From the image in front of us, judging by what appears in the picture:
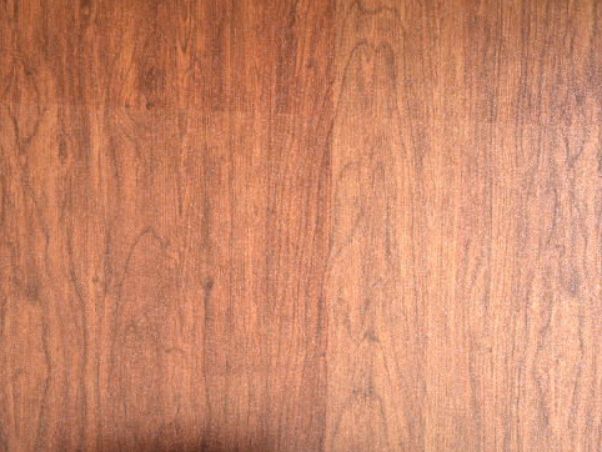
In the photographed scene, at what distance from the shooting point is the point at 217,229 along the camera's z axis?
130 inches

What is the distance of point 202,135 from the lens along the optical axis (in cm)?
327

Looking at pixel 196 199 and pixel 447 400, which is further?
pixel 447 400

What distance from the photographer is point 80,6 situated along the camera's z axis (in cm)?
314

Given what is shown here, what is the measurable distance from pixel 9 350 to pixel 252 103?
40.0 inches

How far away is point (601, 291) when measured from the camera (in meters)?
3.76

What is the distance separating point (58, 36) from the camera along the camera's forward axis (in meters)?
3.12

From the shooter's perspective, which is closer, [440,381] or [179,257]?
[179,257]

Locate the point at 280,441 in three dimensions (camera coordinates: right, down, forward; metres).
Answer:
(-0.06, 0.66, 3.37)

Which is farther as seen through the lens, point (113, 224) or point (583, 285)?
point (583, 285)

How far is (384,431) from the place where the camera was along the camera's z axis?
3492mm

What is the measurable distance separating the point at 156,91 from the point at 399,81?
766 millimetres

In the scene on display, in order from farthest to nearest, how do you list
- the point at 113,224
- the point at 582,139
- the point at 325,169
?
the point at 582,139 > the point at 325,169 > the point at 113,224

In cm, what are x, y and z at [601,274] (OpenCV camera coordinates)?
(100, 16, 375)

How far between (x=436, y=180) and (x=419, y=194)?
0.07 meters

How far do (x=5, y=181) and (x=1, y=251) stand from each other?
196 millimetres

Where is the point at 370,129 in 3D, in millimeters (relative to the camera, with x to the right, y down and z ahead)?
(211, -295, 3452)

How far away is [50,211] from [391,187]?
1.06 m

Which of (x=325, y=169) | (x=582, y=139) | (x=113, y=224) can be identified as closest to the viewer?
(x=113, y=224)

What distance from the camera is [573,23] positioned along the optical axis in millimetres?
3691

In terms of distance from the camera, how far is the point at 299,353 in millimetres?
3387

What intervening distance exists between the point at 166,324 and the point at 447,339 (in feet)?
3.04

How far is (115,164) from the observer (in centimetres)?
318
